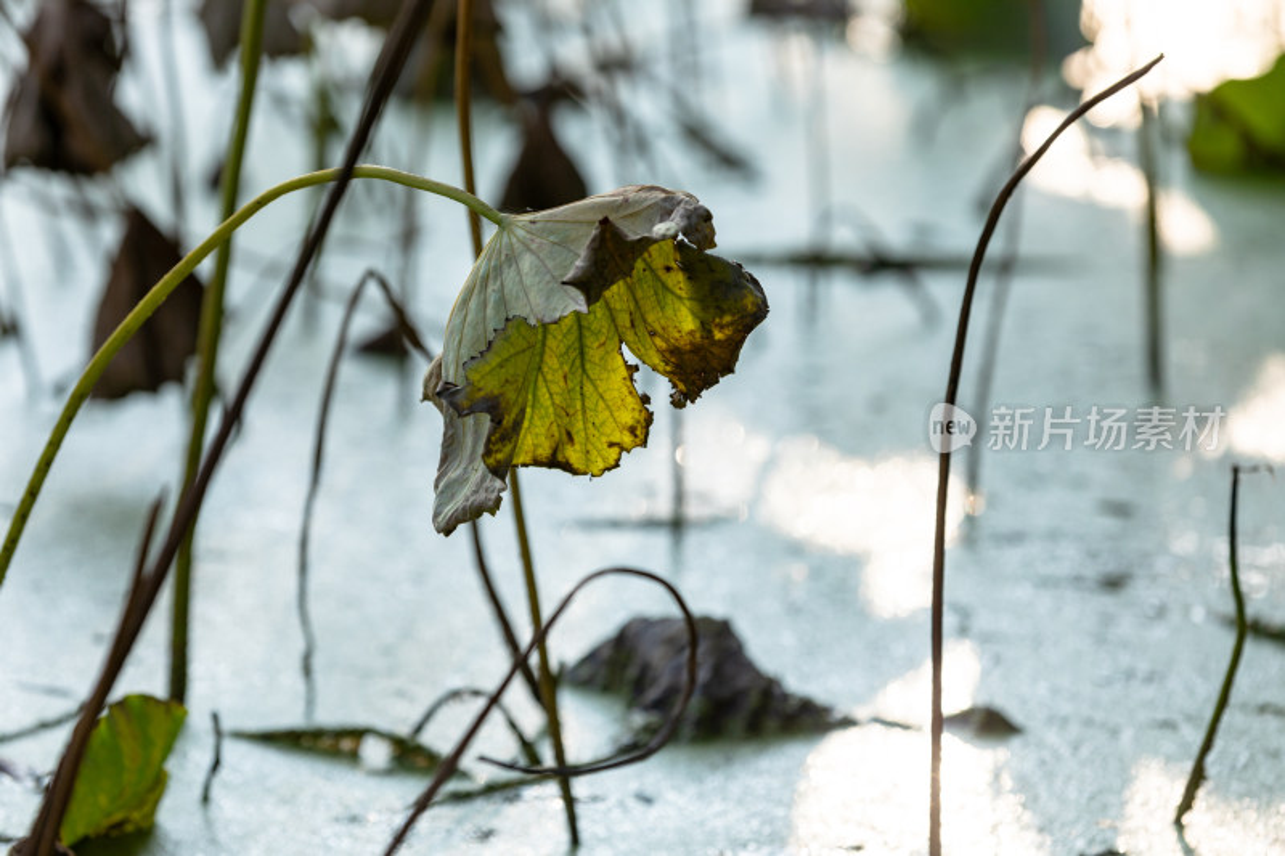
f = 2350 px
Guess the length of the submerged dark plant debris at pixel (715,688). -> 22cm
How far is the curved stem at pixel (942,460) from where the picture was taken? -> 140cm
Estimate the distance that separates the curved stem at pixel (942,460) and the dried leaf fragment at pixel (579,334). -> 23cm
